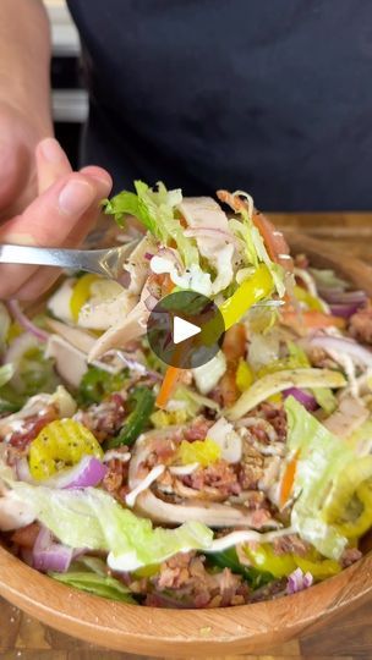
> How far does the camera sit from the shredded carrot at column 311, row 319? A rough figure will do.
~59 cm.
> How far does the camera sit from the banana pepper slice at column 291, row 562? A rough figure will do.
~51 cm.
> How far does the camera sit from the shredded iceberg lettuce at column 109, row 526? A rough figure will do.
~49 cm.
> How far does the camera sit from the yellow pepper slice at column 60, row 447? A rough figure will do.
~52 cm.
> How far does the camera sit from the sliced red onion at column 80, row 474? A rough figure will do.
~51 cm.
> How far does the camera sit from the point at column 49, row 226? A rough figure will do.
~54 cm.
